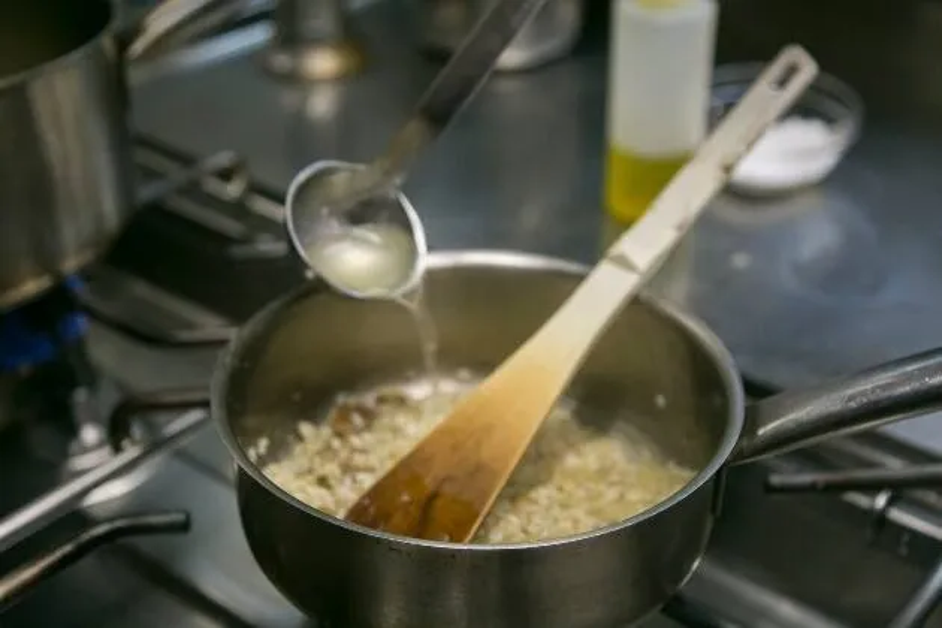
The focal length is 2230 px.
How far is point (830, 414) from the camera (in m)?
0.777
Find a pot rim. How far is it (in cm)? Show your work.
Location: (516, 263)
Edge pixels: (211, 398), (740, 402)
Span in the image = √((740 − 211)² + (402 − 398)²) = 529 px
Real span ≈ 20.6 cm
Depth = focal length × real span / span in the image = 2230 × 20.6 / 529 = 86.8 cm
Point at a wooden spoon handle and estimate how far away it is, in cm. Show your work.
Location: (672, 210)
Edge pixels: (558, 374), (806, 54)
Span in the image = √((806 − 558)² + (374 − 54)²) = 405 px
Real span ≈ 16.1 cm
Depth = focal length × real span / span in the image = 2230 × 16.1 / 405 = 88.6 cm
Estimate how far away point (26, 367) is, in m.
1.012
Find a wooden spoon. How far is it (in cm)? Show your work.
Location: (562, 343)
Edge pixels: (396, 531), (809, 56)
Span in the image = √((809 − 396)² + (531 − 56)²) = 629 px
Real span ≈ 24.4 cm
Depth = focal length × real span / span in the image = 2230 × 24.4 / 629 = 86.5 cm
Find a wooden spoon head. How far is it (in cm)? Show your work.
Location: (461, 462)
Edge pixels: (385, 531), (556, 373)
Span in the image = √((556 − 385)² + (531 − 373)²) = 233 px
Real span ≈ 8.9 cm
Depth = focal length × real span / span in the image = 2230 × 8.9 / 233 = 85.2 cm
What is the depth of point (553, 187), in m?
1.096
